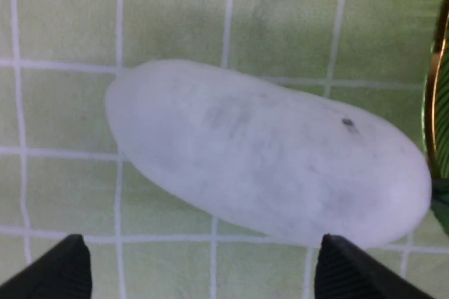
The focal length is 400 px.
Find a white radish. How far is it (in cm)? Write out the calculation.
Position in the image: (266, 151)
Endpoints: (106, 111), (429, 205)
Size in the image = √((429 − 106)² + (205 − 111)²) = 336 px
Physical size ≈ 12.6 cm
Depth = focal length × physical size / size in the image = 400 × 12.6 / 336 = 15.0 cm
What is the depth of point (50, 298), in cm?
9.0
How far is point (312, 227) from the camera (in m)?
0.140
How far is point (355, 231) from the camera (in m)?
0.139
